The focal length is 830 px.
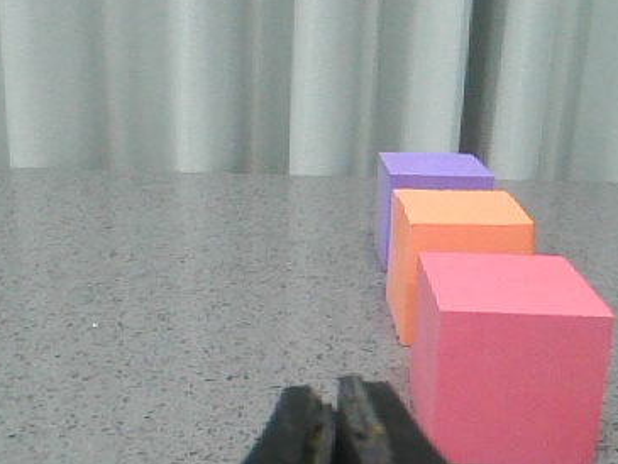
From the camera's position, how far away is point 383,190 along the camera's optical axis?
0.493m

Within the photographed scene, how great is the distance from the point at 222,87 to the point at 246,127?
0.043 meters

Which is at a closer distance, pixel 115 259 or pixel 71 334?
pixel 71 334

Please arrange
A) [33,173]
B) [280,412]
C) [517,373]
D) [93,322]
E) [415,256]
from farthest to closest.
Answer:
[33,173], [93,322], [415,256], [517,373], [280,412]

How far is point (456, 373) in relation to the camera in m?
0.286

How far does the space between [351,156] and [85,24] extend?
0.802 feet

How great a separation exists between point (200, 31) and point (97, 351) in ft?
1.196

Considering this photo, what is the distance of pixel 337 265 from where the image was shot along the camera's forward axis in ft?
1.630

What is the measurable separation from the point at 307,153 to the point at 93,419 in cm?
41.5

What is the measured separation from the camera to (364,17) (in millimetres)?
693

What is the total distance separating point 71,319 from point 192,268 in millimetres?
90

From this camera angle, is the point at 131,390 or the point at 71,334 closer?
the point at 131,390

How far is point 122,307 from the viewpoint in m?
0.426

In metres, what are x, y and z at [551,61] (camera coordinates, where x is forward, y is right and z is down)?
(0.706, 0.206, -0.145)

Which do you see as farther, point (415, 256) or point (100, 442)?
point (415, 256)

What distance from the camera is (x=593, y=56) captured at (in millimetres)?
722

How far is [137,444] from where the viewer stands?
1.003ft

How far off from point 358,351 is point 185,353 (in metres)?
0.079

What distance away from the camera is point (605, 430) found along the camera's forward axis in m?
0.322

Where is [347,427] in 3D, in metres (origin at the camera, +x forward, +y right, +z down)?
(0.108, 0.005, 0.026)

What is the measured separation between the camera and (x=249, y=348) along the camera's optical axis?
385 millimetres

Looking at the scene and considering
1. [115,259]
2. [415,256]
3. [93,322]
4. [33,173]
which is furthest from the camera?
[33,173]

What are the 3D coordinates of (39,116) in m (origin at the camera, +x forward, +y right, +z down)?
(0.691, -0.220, -0.095)
